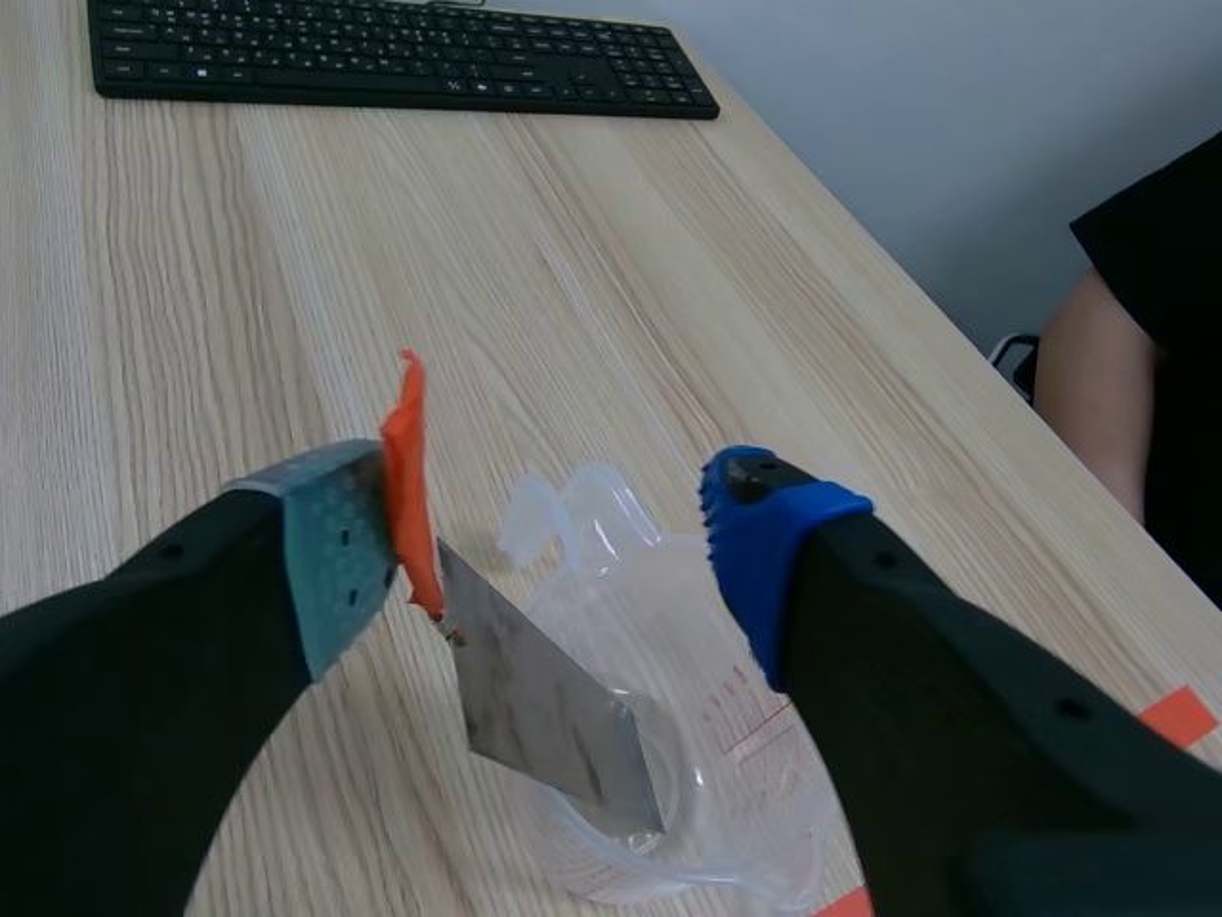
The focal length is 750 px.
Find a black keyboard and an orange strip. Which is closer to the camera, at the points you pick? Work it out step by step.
Black keyboard: pixel (316, 52), depth ≈ 48.4 cm
Orange strip: pixel (1177, 717), depth ≈ 34.1 cm
Depths: 34.1 < 48.4
Closer to the camera: orange strip
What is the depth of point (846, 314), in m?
0.478
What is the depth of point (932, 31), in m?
0.636
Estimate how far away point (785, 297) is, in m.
0.471
